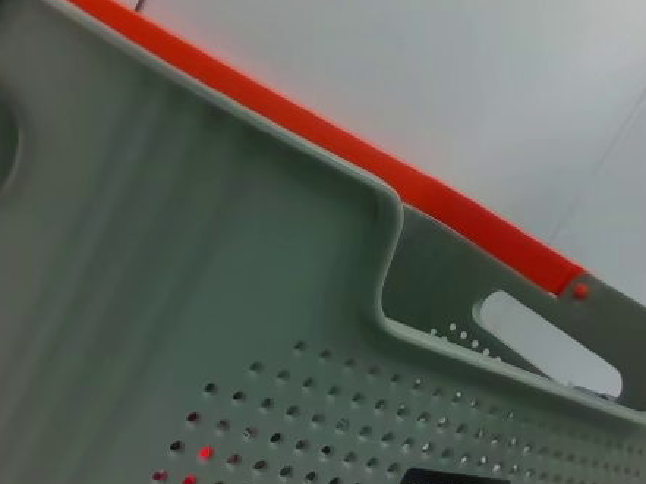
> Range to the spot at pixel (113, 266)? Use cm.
23.1
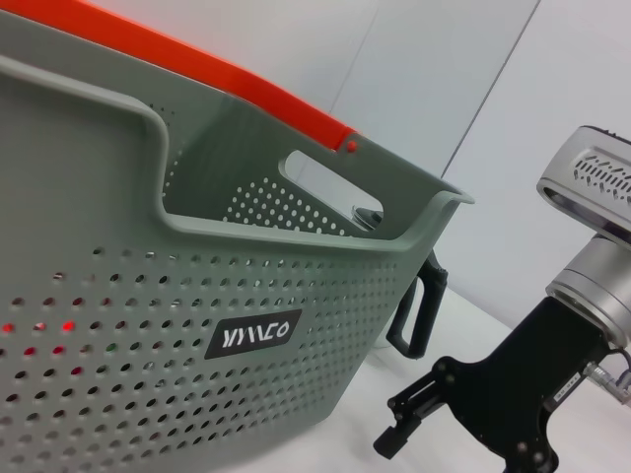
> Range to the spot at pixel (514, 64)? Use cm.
92.1
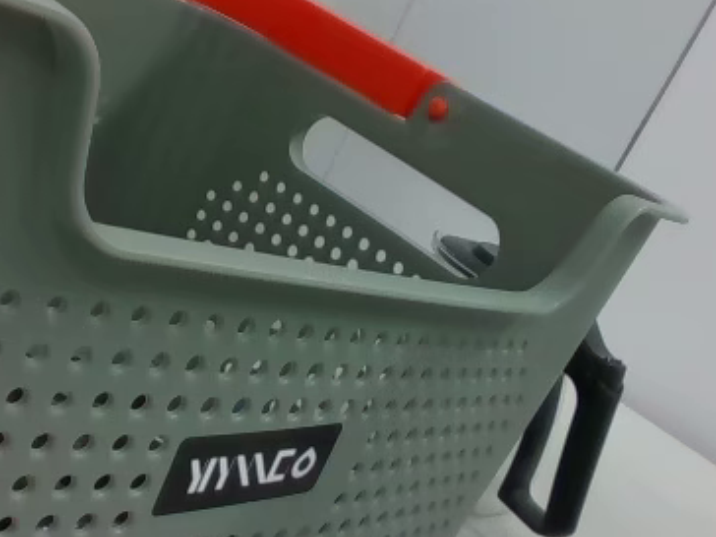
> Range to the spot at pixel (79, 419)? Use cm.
23.9
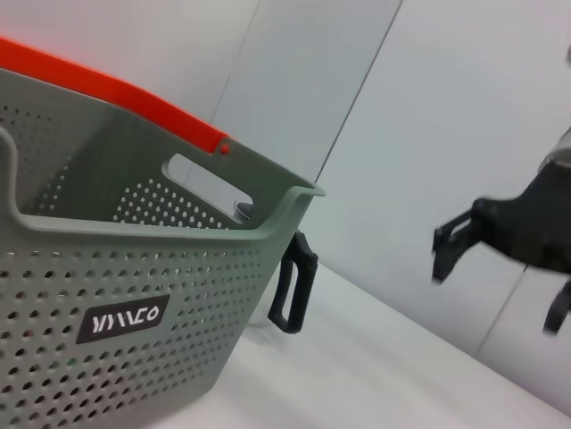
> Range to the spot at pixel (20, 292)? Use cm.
23.6
